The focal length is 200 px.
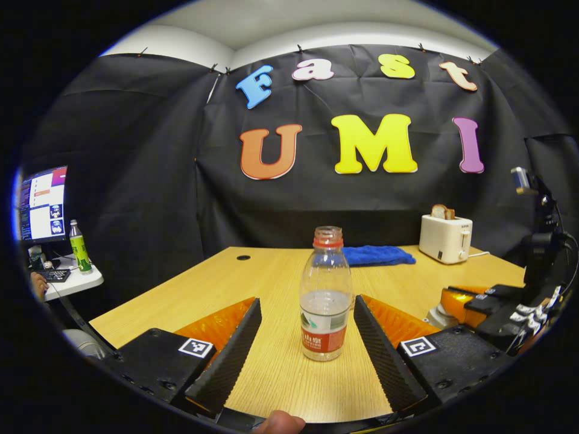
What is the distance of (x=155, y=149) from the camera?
2.207 ft

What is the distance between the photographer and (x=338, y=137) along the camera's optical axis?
0.67 metres

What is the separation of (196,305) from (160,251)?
510 mm

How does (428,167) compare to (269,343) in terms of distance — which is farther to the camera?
(428,167)

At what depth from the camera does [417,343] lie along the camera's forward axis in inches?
2.20

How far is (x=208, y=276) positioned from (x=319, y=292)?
0.43m

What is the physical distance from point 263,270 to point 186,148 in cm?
75.3

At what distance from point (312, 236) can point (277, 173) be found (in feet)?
1.03

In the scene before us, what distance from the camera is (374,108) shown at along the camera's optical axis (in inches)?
24.24

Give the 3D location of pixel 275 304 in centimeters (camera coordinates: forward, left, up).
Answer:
(34.9, 3.3, -19.8)

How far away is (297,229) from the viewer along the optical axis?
732mm

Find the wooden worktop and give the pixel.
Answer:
(287,374)

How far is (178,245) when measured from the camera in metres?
0.76

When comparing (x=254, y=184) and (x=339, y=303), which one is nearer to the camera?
(x=339, y=303)

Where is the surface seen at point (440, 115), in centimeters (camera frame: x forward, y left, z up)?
(53.3, -63.8, 52.2)

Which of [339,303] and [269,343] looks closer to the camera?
[339,303]

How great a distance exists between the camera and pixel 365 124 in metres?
0.63

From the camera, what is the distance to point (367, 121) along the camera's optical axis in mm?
629
